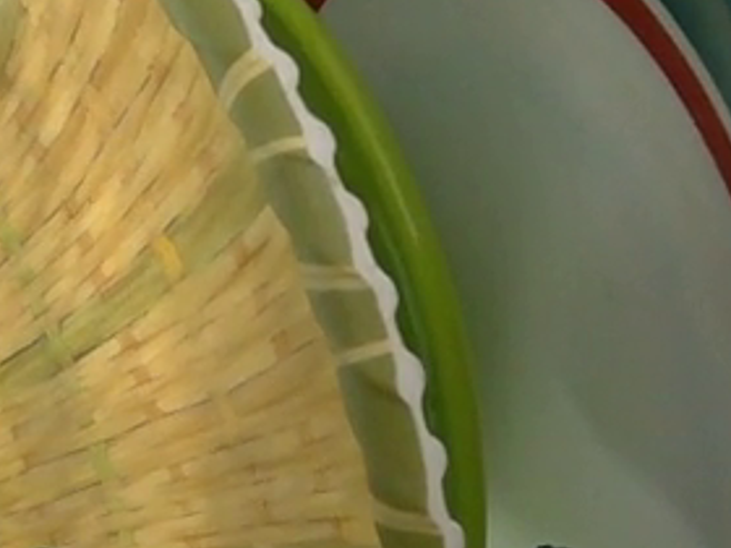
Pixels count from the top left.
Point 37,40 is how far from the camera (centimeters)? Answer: 16.1 centimeters
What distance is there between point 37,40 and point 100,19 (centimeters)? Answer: 2.2 centimeters
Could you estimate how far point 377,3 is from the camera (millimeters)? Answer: 188 millimeters
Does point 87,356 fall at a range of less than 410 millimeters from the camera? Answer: yep
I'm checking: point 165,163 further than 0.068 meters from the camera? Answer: yep
